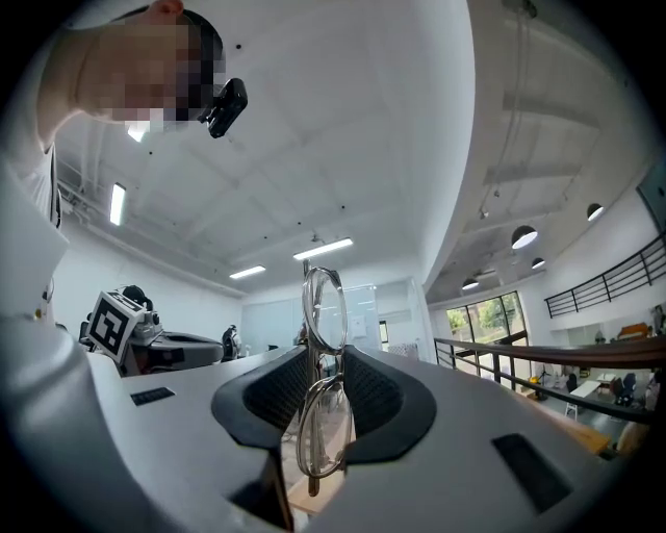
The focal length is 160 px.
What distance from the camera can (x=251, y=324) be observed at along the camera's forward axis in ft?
14.40

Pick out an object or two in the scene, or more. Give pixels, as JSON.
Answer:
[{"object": "glasses", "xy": [325, 311]}]

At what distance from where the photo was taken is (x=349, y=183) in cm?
258.3

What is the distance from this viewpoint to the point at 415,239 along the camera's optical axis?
3048mm

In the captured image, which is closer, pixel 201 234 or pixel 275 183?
pixel 275 183

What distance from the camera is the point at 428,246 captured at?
7.299ft

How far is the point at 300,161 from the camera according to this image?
7.144 feet

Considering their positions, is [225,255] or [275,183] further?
[225,255]

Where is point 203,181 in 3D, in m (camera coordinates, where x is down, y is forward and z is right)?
(-1.573, 2.199, -2.356)

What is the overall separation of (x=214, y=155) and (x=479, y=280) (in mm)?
7134

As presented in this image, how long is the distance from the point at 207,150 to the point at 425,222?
352.9cm

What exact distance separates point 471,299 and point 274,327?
22.156 feet

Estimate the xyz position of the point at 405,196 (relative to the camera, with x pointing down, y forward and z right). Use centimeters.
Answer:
(-132.5, 263.1, 136.0)

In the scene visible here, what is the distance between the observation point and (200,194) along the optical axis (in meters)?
2.42

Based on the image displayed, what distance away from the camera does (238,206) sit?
9.345 ft

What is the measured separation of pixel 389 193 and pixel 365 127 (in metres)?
1.31

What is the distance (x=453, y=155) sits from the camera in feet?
2.77

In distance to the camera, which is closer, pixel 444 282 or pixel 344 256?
pixel 344 256
